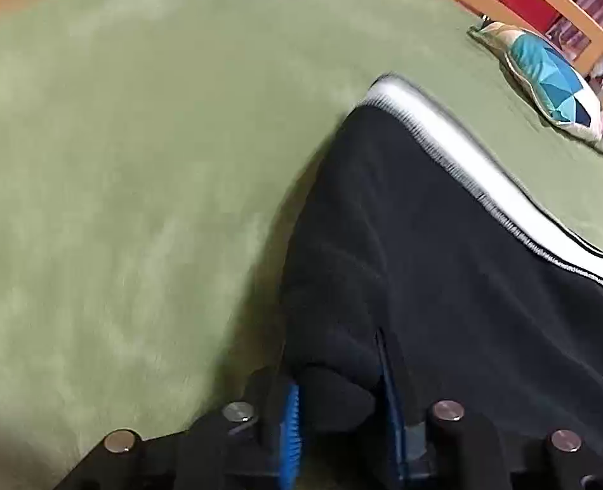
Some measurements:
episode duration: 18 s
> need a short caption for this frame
A gripper pinching a piece of dark fabric on a soft green surface.
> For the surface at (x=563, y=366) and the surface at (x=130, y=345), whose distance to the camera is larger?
the surface at (x=563, y=366)
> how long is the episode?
The episode is 18 s long.
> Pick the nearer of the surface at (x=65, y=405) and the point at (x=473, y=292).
the surface at (x=65, y=405)
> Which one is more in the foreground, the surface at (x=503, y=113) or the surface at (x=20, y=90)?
the surface at (x=20, y=90)
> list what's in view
A black cloth item with a white band, a green bedspread-like surface, a patterned cushion, part of a wooden frame, and the gripper's jaws.
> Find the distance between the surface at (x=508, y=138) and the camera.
42.4 cm
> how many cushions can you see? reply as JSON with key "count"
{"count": 1}
